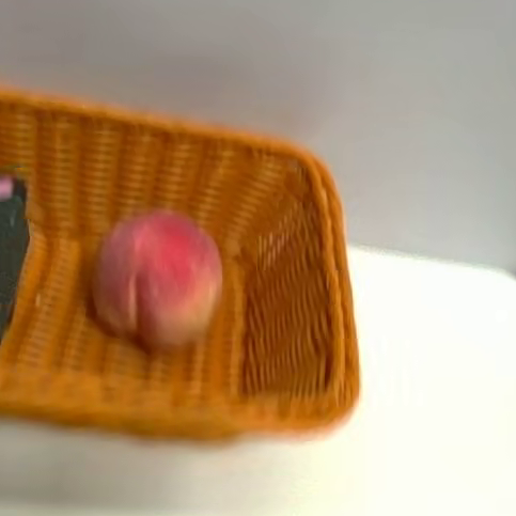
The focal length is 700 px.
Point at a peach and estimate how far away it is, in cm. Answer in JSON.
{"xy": [158, 272], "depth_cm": 34.5}
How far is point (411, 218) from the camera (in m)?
0.49
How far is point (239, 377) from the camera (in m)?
0.40
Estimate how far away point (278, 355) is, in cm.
37.4
